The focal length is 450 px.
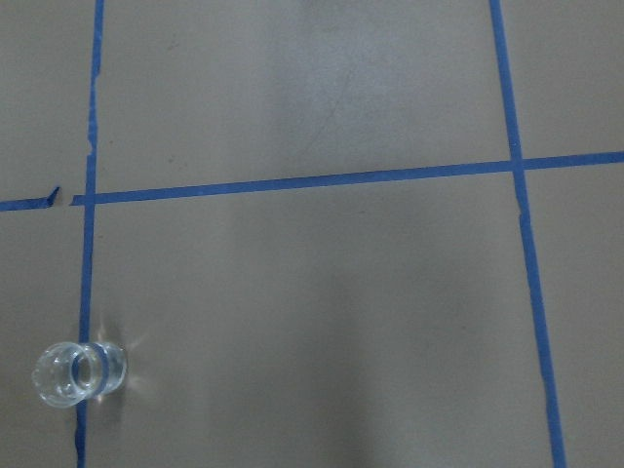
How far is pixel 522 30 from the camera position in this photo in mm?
422

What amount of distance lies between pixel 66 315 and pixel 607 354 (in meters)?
0.48

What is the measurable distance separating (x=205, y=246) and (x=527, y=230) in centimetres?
28.8

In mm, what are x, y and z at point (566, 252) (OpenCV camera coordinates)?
(216, 17, 384)

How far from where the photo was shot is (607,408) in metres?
0.36

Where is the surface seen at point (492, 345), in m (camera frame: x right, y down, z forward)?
(0.150, 0.095, 0.378)

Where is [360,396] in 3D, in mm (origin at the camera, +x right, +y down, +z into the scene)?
(40, 139, 382)

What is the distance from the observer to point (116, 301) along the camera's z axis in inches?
16.53

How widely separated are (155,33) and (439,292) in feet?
1.25

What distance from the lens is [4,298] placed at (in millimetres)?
432

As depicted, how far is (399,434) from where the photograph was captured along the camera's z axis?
14.70 inches

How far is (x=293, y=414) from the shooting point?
0.39 metres

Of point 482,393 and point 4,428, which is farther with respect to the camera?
point 4,428

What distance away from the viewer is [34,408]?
41.3cm

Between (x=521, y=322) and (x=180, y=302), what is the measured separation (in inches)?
11.73

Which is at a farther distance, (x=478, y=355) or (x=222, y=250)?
(x=222, y=250)

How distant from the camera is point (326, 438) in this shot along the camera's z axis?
37.9 centimetres

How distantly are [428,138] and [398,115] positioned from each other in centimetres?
3.6

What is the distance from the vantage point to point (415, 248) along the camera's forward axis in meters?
0.40

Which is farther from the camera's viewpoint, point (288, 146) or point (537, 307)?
point (288, 146)

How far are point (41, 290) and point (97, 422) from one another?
13.6 cm
